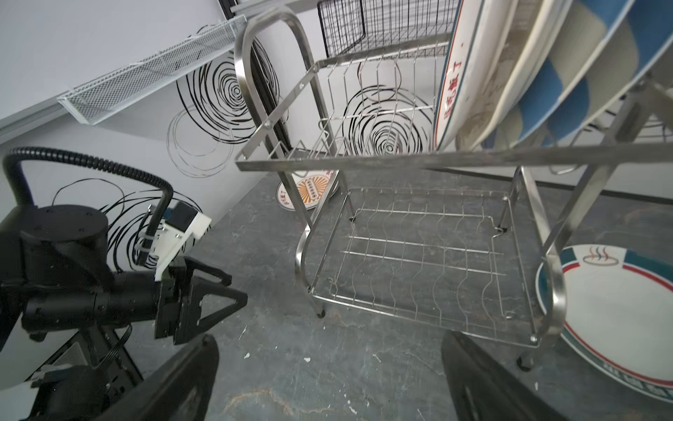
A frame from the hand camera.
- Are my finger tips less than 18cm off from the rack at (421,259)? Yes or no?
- no
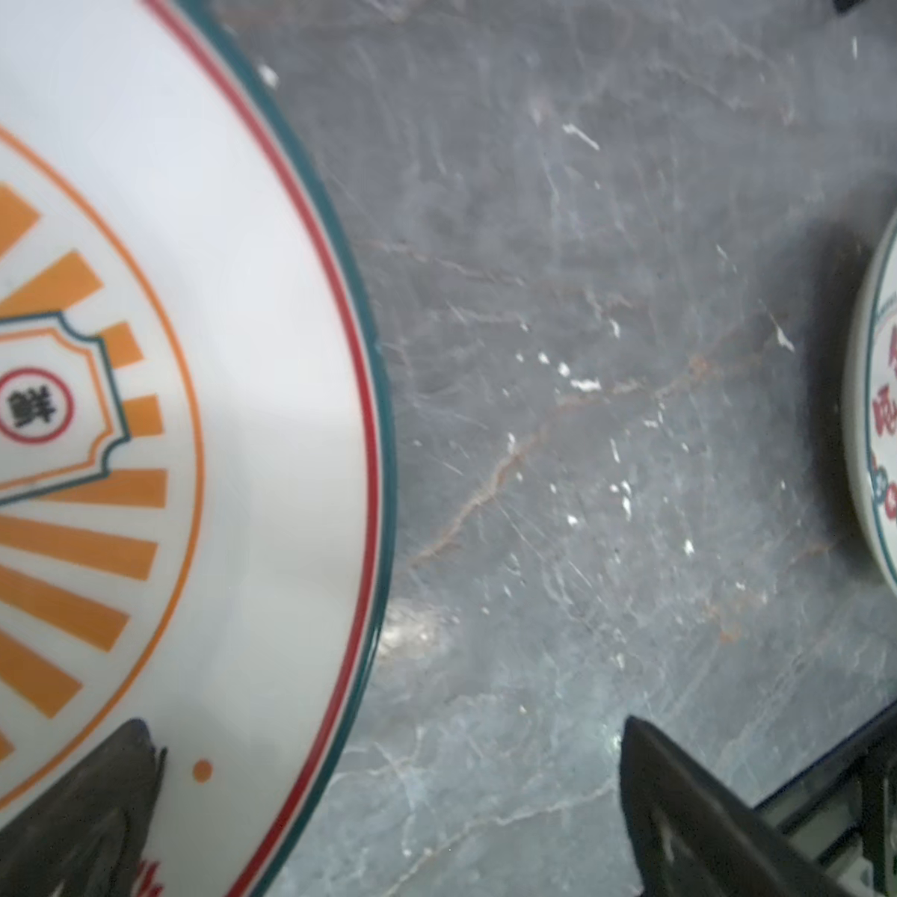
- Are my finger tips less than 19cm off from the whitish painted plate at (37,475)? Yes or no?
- yes
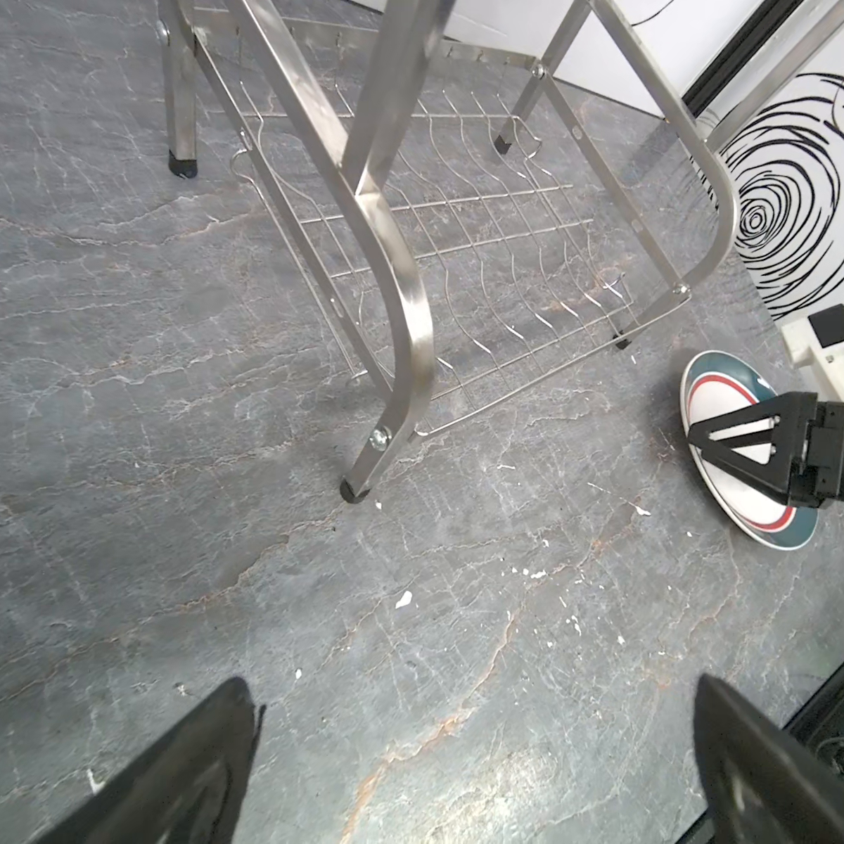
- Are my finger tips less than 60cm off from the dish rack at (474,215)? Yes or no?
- yes
